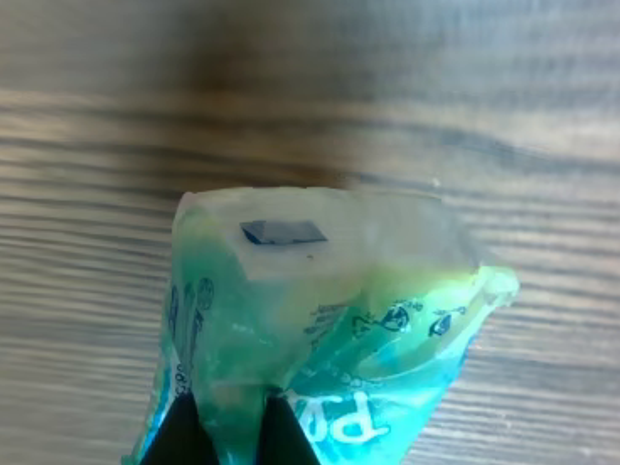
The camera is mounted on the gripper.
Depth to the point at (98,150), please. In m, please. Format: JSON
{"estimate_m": 0.145}

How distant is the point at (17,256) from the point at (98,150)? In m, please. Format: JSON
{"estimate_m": 0.045}

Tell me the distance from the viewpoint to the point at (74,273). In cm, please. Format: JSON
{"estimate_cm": 16.0}

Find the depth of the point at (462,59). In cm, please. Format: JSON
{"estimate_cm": 13.8}

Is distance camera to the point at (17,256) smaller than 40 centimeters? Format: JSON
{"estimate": true}

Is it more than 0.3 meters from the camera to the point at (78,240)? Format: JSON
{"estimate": false}

